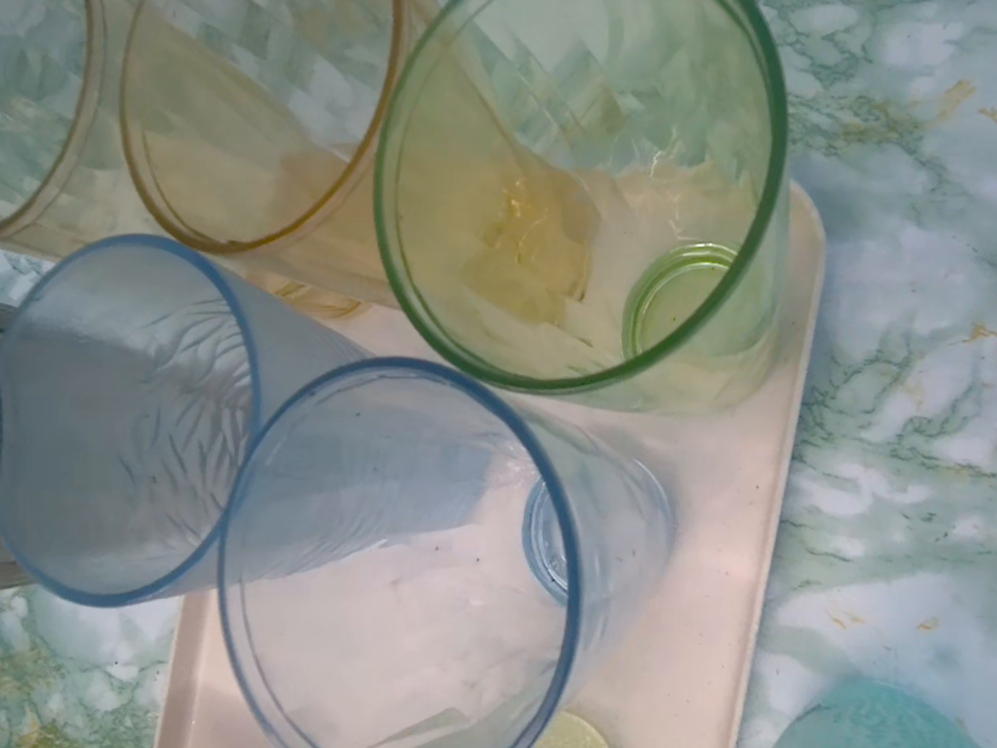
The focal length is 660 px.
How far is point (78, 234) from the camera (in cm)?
18.8
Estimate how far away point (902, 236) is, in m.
0.239
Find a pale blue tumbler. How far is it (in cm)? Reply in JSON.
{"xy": [151, 360], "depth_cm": 17.9}
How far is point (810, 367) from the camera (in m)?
0.246
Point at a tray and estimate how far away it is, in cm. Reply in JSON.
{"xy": [661, 699], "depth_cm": 25.4}
